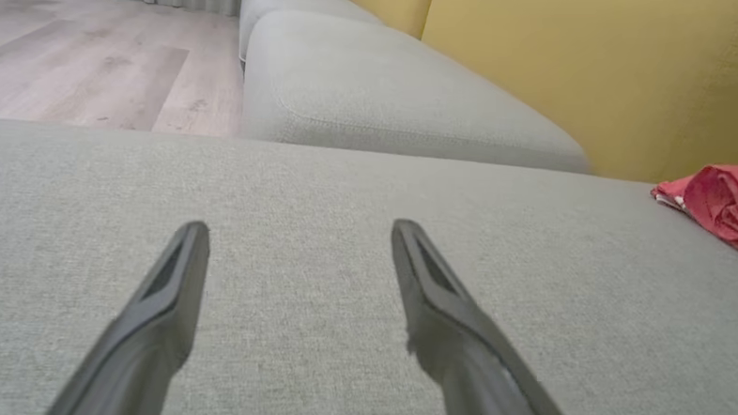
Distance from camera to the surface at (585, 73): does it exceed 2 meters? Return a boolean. false
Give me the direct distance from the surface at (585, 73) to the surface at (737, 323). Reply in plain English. That's roughly 0.698 meters.
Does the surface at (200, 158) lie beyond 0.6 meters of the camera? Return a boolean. false
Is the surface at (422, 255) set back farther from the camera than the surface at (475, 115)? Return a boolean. false
